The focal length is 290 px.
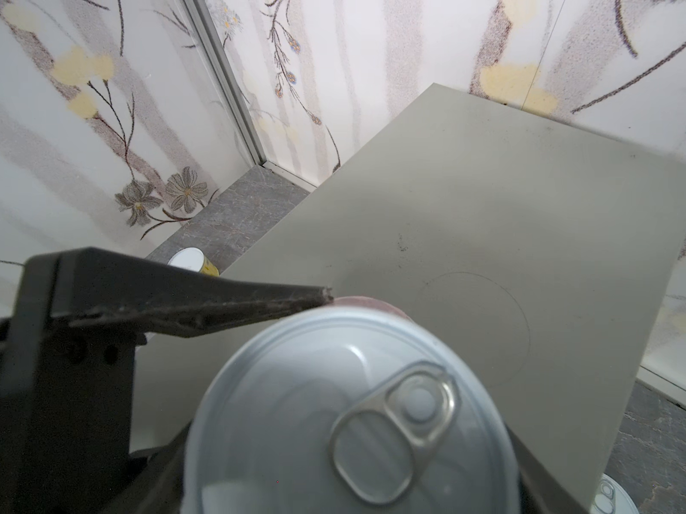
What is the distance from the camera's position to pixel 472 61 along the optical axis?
337 mm

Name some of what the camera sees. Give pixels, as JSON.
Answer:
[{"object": "pink-labelled can", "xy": [350, 413]}]

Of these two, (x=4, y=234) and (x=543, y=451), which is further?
(x=4, y=234)

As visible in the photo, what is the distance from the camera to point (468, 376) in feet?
0.21

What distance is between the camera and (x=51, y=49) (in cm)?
44.3

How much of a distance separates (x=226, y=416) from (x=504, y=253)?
0.17 meters

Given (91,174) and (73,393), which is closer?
(73,393)

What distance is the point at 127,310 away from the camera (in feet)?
0.27

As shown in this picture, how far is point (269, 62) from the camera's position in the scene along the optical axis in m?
0.55

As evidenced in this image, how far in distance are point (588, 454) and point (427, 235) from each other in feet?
0.40

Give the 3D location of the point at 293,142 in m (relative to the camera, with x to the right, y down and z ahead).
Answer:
(-0.116, -0.258, 0.685)

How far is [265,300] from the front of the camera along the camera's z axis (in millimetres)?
96

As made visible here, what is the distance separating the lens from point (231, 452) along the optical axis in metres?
0.07

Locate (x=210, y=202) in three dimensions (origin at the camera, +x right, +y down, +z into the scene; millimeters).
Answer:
(-361, -140, 790)

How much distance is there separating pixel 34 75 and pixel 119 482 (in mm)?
629

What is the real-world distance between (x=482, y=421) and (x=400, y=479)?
2.1 centimetres

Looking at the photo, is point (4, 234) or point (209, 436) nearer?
point (209, 436)

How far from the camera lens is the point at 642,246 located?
6.61 inches
